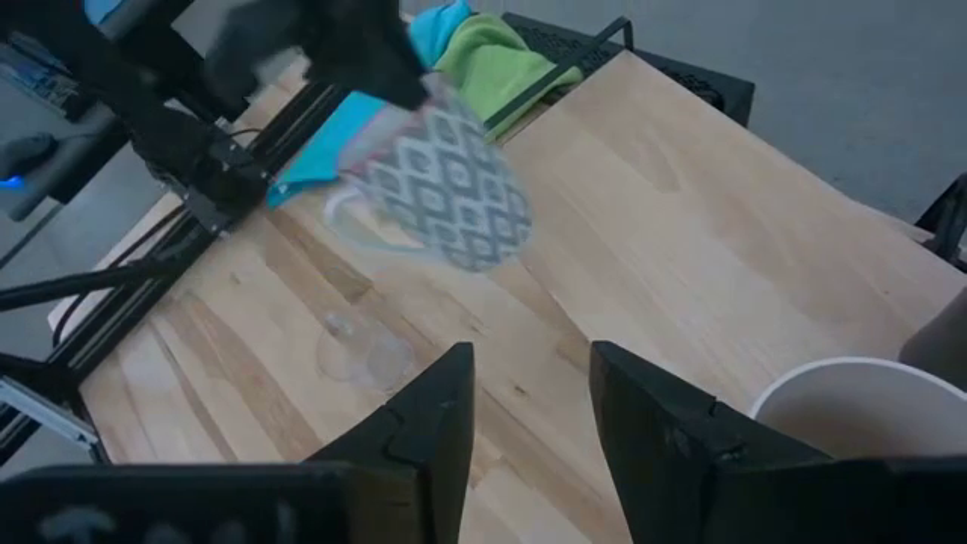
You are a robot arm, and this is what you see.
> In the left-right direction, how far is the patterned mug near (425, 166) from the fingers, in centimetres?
That's 4.1 cm left.
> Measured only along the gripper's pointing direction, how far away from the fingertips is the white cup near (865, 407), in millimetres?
Roughly 72 mm ahead of the tips.
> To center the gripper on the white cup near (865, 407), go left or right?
Going by the photo, right.
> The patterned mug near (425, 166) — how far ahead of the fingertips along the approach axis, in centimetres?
15.7 cm from the fingertips.
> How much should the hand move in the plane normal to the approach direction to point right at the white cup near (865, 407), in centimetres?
Move the gripper 14.4 cm right and 6.4 cm down.
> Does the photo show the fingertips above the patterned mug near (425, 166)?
No.
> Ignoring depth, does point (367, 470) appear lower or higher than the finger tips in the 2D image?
In the 2D image, point (367, 470) appears lower than the finger tips.
